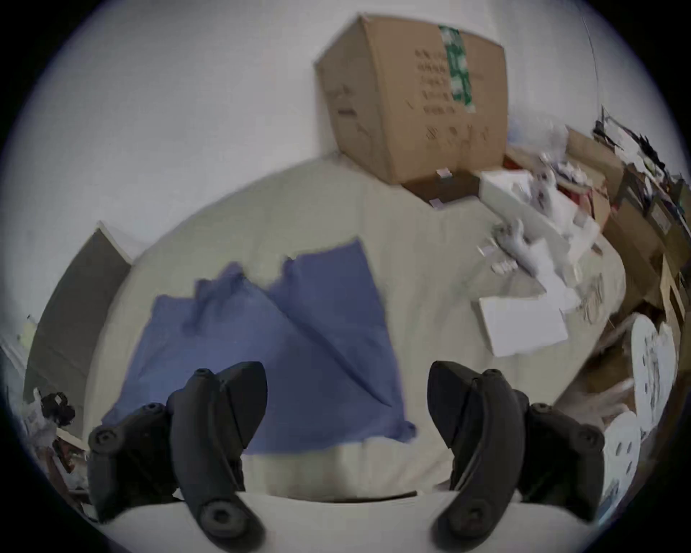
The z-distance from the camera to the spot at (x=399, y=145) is 467 mm.
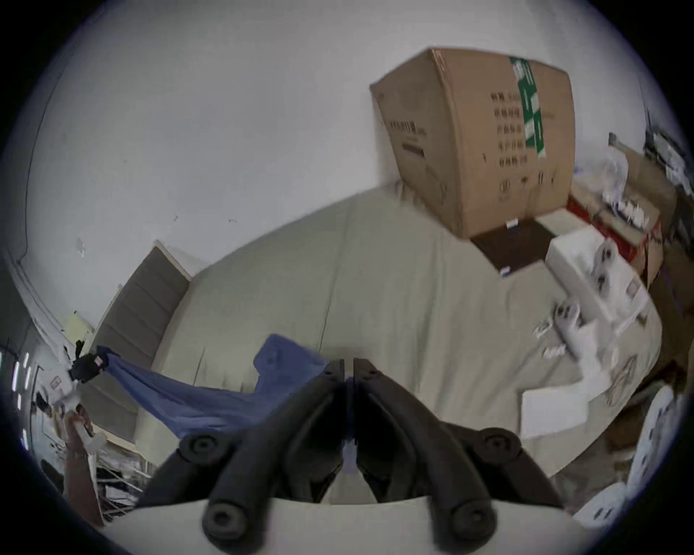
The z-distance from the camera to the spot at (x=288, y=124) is 738 mm.
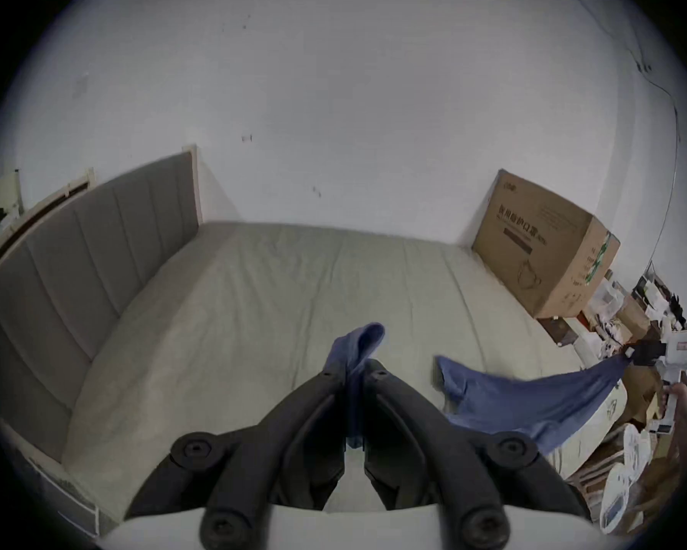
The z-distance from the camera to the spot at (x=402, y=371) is 455 mm.
